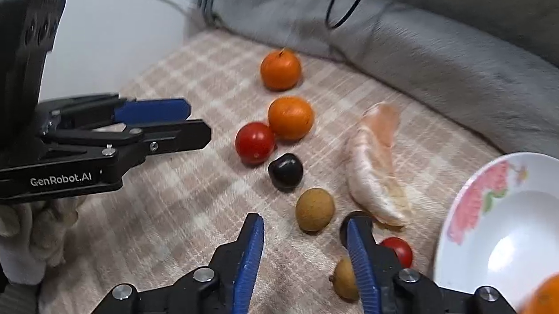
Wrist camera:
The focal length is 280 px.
(1) How wide is the longan at (314, 209) from the gripper's point of view?
Solution: 2.5 centimeters.
(2) From this vantage point, how far off is the floral plate at (525, 211)?
Solution: 14.7 centimeters.
